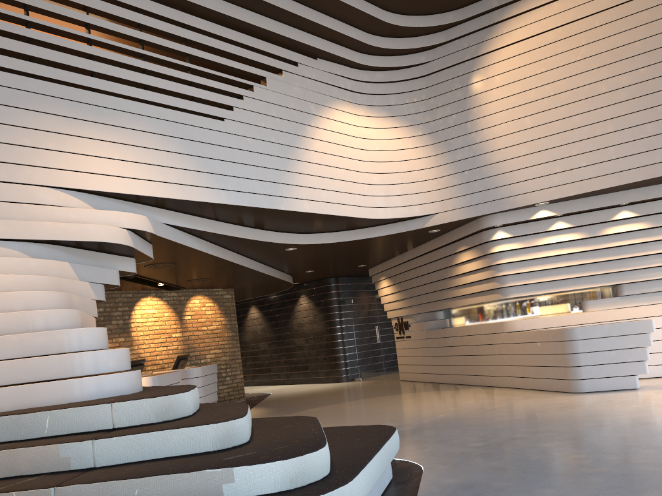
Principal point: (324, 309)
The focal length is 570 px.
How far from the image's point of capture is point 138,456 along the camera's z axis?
130 inches

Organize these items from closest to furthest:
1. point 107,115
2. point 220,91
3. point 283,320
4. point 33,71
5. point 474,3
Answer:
point 33,71 → point 107,115 → point 220,91 → point 474,3 → point 283,320

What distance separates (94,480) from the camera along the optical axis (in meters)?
2.97

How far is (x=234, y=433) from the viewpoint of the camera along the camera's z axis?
343 centimetres

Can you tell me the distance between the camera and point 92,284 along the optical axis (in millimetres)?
5682

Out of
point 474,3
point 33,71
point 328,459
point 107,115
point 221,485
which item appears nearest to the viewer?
point 221,485

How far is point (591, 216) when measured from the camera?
27.0 feet

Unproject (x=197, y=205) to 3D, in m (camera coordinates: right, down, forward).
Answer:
(-1.49, -1.23, 6.71)

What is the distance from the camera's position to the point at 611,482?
3.71m

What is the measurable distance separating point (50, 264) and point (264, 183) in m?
2.95

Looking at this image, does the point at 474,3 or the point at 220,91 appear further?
the point at 474,3

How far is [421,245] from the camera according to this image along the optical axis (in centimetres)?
1078

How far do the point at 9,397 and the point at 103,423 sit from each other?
809 millimetres

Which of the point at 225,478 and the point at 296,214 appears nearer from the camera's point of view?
the point at 225,478

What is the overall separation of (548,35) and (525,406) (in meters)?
5.12

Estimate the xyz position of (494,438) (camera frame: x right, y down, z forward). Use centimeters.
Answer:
(165, 124, 551)

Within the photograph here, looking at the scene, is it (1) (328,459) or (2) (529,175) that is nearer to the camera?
(1) (328,459)

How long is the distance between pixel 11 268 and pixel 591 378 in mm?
7121

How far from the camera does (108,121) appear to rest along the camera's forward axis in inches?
232

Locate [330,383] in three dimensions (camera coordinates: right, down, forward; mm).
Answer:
(160, 1891, 14485)

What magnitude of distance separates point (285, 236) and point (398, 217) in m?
1.79

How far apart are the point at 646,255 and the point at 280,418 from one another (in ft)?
21.5

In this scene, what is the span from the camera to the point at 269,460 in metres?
2.97
